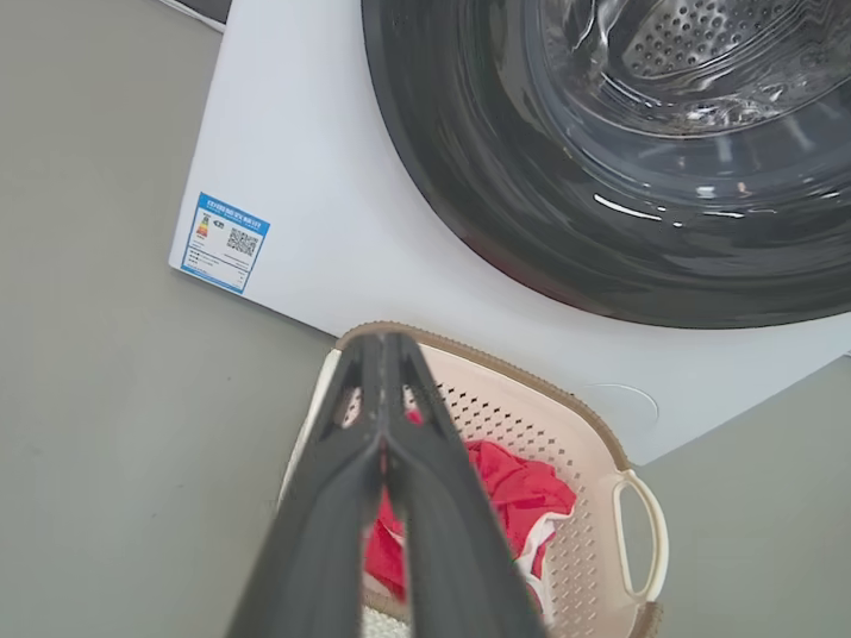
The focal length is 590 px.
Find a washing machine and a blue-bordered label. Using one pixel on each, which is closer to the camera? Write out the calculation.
Washing machine: pixel (649, 100), depth: about 46.4 cm
Blue-bordered label: pixel (226, 237), depth: about 60.0 cm
Depths: 46.4 < 60.0
Closer: washing machine
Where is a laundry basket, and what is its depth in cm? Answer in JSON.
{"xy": [512, 410], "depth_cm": 59.3}
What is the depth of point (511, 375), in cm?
56.6
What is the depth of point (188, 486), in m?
0.523
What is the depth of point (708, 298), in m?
0.512
